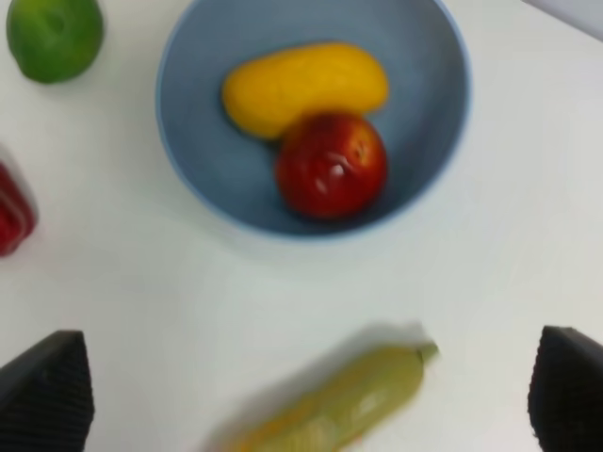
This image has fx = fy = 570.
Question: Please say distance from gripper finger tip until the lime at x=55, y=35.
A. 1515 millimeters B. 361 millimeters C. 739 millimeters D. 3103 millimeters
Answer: B

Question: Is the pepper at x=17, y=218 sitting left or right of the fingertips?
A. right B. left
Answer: B

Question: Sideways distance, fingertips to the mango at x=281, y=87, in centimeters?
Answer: 1.6 centimeters left

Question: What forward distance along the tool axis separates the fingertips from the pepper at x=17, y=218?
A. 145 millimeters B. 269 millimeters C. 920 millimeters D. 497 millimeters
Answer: B

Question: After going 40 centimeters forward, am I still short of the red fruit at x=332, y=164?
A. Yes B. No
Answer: B

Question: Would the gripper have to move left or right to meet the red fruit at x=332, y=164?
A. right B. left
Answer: A

